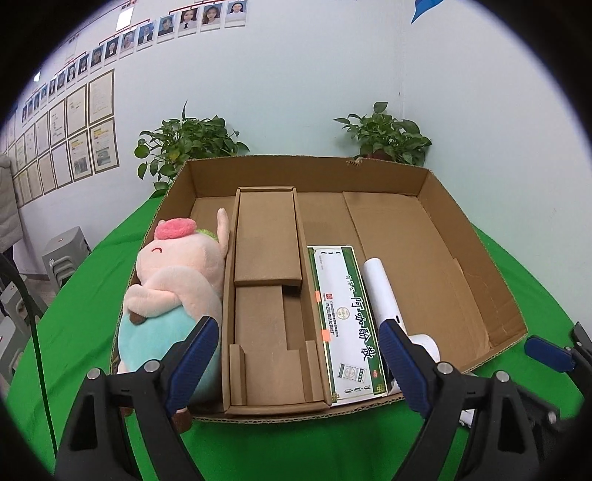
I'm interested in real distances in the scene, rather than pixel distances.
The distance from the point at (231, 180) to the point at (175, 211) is 12 cm.
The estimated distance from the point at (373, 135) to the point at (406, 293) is 89 cm.
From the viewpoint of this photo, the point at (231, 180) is 37 cm away.
